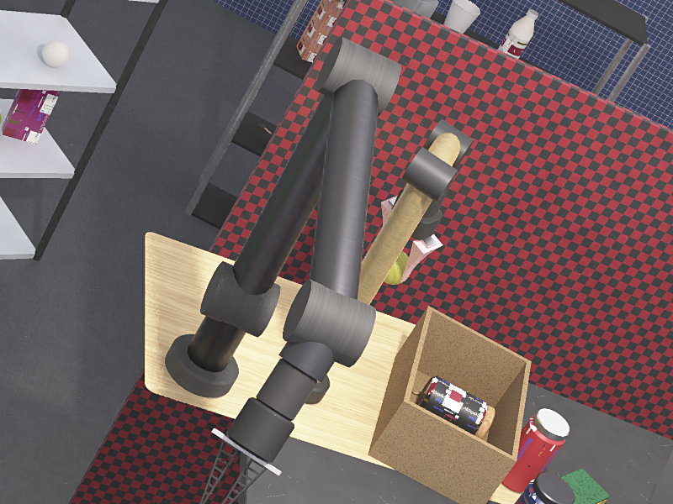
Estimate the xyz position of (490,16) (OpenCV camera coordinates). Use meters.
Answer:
(0.525, -0.807, 5.952)

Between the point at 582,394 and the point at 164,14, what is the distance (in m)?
2.711

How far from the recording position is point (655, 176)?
327.2 cm

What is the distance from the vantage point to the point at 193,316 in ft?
9.203

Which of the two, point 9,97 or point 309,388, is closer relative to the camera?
point 309,388

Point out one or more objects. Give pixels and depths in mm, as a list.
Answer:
- jar [457,406]: 2835 mm

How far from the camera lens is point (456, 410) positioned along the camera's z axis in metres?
2.835

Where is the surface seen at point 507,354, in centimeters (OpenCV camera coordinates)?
(28.9, 17.4, 294.2)

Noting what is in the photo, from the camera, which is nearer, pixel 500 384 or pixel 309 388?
pixel 309 388

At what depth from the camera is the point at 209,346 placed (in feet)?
8.604

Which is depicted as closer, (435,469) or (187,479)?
(435,469)

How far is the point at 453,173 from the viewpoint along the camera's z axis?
8.082ft

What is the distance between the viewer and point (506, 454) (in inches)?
105.90

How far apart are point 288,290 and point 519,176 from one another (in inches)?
21.45

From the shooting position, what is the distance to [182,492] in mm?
3684

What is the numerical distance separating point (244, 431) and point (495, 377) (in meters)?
0.845

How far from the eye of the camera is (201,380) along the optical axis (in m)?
2.626

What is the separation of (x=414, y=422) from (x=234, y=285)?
0.365 m
